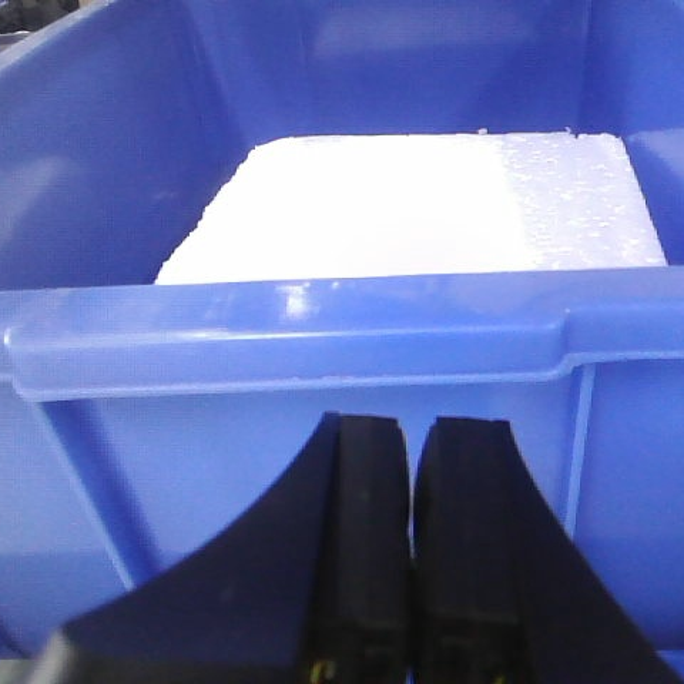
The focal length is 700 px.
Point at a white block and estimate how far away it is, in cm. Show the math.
Pixel: (456, 177)
Edge pixels: (206, 211), (642, 196)
Span in pixels = √((642 − 206)² + (211 − 196)²) = 436 px
Actual span ≈ 24.3 cm
Distance = focal length × actual span ÷ span in pixels = 700 × 24.3 ÷ 436 = 39.0 cm
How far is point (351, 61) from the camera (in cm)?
57.1
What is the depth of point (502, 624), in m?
0.073
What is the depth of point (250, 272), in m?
0.345
